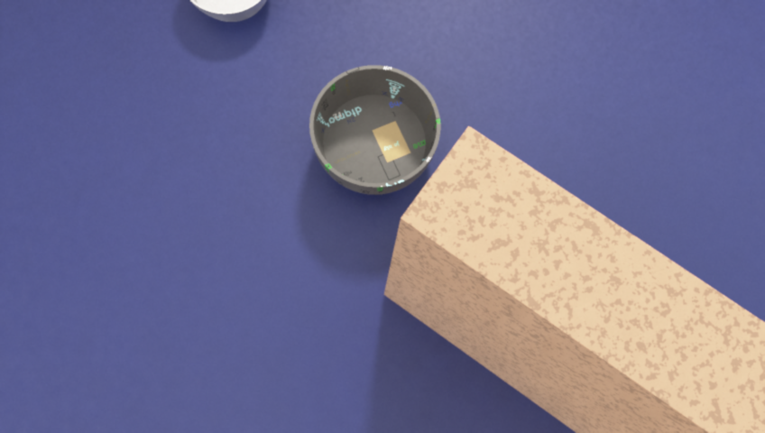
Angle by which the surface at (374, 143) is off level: 0 deg
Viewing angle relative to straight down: 15 deg
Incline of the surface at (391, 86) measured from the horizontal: 80 deg
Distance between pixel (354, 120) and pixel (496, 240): 200 mm
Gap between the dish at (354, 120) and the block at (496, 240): 28 mm
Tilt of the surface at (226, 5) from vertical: 90 deg
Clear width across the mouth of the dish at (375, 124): 68 mm
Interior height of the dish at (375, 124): 26 mm
